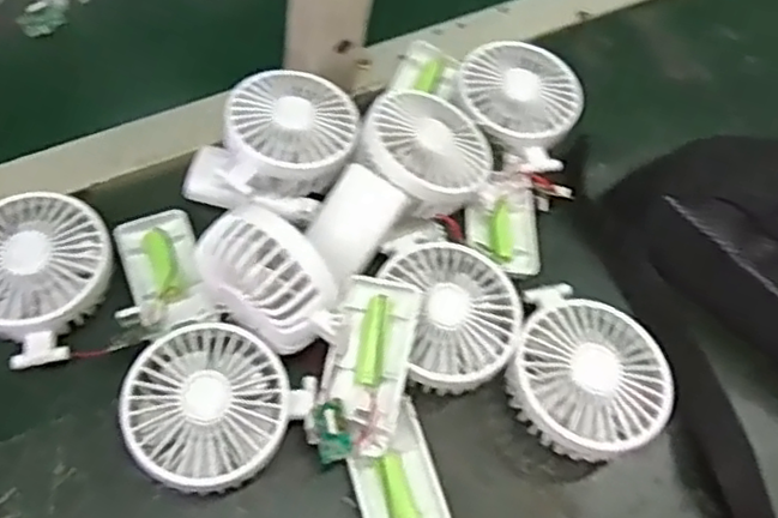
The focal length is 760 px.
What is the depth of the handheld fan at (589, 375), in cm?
45.4
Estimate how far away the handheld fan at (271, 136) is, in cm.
51.9
